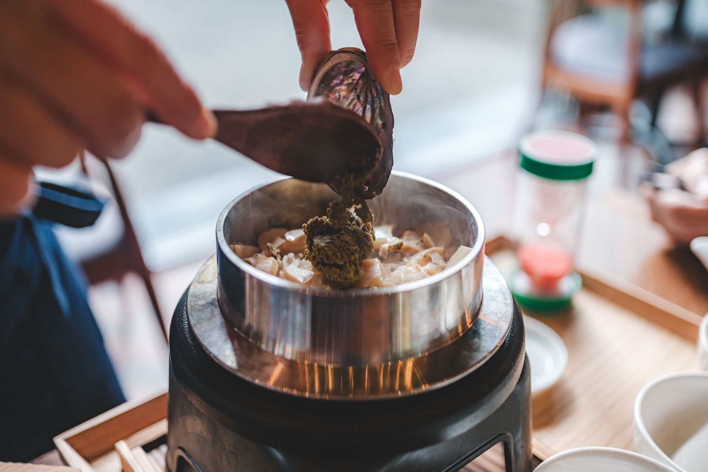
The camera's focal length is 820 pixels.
- the metal pot near [348, 308] z-depth: 15.9 inches.
- range to the green container lid near [557, 154]: 28.6 inches.
- d(the green container lid near [557, 154], the white bowl near [600, 461]): 13.5 inches.
- the white bowl near [600, 461] depth: 17.7 inches.
- the surface at [498, 302] camera range: 18.6 inches.
